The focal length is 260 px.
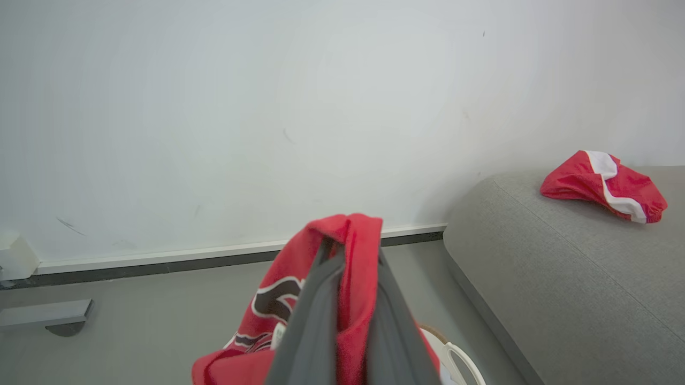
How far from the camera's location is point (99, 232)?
1.876 ft

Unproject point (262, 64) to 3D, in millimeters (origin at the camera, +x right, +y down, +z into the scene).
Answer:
(-146, -253, 468)

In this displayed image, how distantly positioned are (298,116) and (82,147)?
410 millimetres

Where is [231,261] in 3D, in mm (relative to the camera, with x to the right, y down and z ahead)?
(-309, 158, 718)

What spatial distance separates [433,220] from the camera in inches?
33.51

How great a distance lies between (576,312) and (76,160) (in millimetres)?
928

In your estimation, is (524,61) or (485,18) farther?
(524,61)

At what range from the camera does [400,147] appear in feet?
2.137

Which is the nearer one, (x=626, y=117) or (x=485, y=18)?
(x=485, y=18)

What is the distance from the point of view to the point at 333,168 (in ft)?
2.089

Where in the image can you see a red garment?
(278, 299)

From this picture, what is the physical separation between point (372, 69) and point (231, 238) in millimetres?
527

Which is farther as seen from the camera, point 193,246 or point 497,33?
point 193,246

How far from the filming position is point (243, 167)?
0.575 metres

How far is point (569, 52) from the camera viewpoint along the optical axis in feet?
2.011

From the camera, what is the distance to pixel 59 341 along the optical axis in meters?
0.510

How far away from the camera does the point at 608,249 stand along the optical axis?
0.415 metres

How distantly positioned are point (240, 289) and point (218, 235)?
151 millimetres
